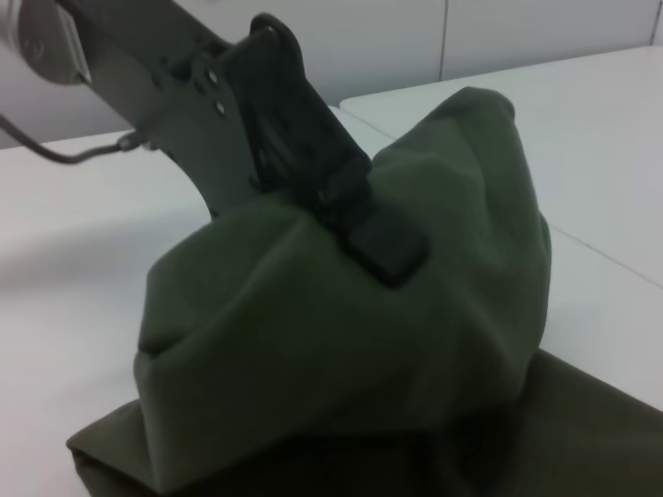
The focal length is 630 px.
Query: How far is the point at (22, 220) from where the picture was taken? Use a full sentence.
Result: By my estimate, the point at (22, 220) is 20.4 inches from the camera.
Query: How far off is the point at (125, 228) from whoever took this picture? Use a full sentence.
Result: Measured from the camera, the point at (125, 228) is 19.9 inches away.
Query: Which of the point at (110, 445) or the point at (589, 240) is the shorter distance from the camera? Use a full sentence.
Result: Looking at the point at (110, 445) and the point at (589, 240), what sits nearer the lens is the point at (110, 445).
Query: Tell me the distance from the camera to the point at (31, 98). Use a full sentence.
Result: In camera coordinates, the point at (31, 98) has a depth of 27.2 inches.
Query: Would you say the point at (109, 198) or the point at (530, 38) is farther from the camera? Use a full sentence.
Result: Between the point at (109, 198) and the point at (530, 38), the object deeper in the scene is the point at (530, 38).
Query: distance from the point at (110, 445) to the point at (125, 228)? Use a full sentence.
Result: Taking depth into account, the point at (110, 445) and the point at (125, 228) are 9.6 inches apart.
Query: Distance, the point at (109, 198) to the point at (530, 38)? Use a full sentence.
Result: The direct distance between the point at (109, 198) and the point at (530, 38) works out to 26.6 inches.
Query: What's the straight distance from the point at (589, 240) over to the point at (31, 98)? Use a full sentence.
Result: The direct distance between the point at (589, 240) and the point at (31, 98) works out to 23.1 inches.
